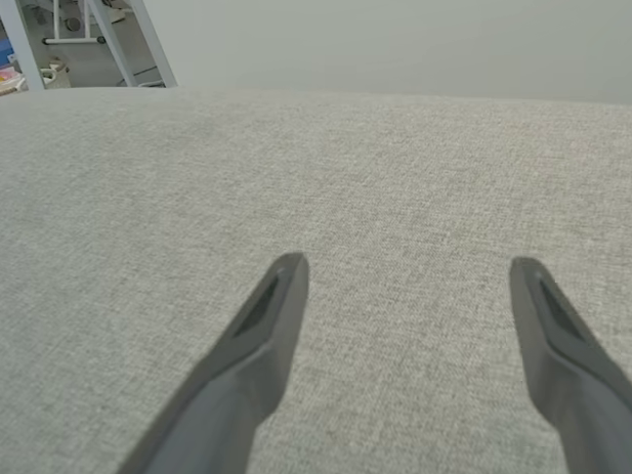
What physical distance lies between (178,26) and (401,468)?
71.2 cm

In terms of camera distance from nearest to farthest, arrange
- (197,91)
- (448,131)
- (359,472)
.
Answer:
(359,472)
(448,131)
(197,91)

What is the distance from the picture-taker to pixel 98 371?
0.171 meters

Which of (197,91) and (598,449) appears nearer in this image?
(598,449)

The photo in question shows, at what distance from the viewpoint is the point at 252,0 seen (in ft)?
2.009

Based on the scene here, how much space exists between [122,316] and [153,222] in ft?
0.190

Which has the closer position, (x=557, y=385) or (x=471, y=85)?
(x=557, y=385)

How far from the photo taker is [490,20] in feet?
1.553

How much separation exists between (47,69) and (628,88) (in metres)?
1.337

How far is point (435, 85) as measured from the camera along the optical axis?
1.795 ft

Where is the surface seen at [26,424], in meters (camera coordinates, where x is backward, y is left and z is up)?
(-0.162, 0.086, -0.056)

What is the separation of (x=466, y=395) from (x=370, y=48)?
0.507 m

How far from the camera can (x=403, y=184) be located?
215 millimetres

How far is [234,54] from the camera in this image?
686 mm

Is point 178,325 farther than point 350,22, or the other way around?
point 350,22

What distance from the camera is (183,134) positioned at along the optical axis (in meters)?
0.315

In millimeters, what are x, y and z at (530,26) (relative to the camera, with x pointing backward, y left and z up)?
(-455, -206, 205)

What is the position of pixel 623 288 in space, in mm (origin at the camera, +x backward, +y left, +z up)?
(-142, -94, -16)

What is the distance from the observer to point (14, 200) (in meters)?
0.288

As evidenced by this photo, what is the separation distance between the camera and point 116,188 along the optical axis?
271 mm

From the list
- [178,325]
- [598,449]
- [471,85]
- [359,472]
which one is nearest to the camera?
[598,449]

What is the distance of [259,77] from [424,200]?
53.2 cm
